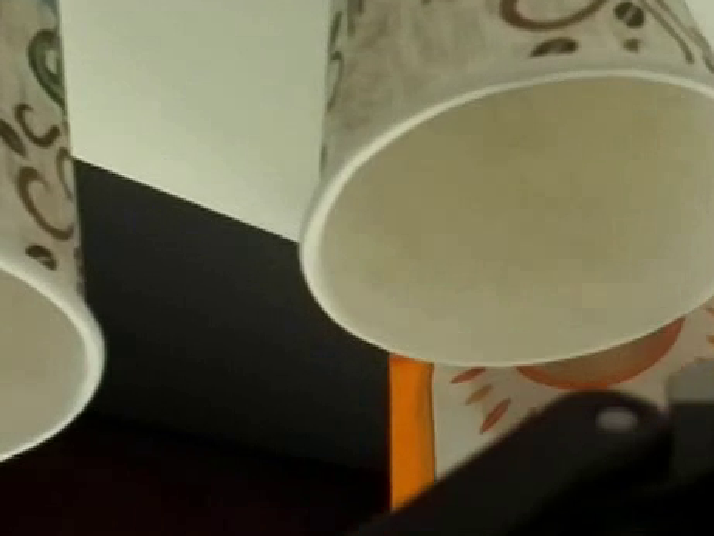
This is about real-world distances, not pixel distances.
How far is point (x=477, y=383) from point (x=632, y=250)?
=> 11.9 cm
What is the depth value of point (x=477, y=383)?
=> 35.0 cm
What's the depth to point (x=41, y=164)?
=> 22.4 cm
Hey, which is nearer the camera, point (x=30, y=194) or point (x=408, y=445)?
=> point (x=30, y=194)
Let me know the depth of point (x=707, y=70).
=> 18.0 cm
